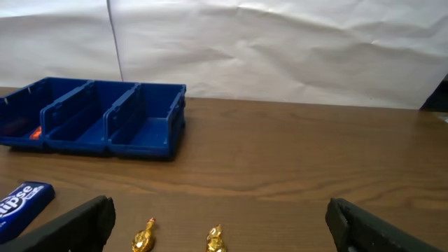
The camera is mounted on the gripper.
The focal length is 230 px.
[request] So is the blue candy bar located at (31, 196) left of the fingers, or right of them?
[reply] left
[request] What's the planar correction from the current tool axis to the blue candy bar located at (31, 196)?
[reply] 9.1 in left, 5.0 in down
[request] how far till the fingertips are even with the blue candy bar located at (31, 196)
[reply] 4.9 in
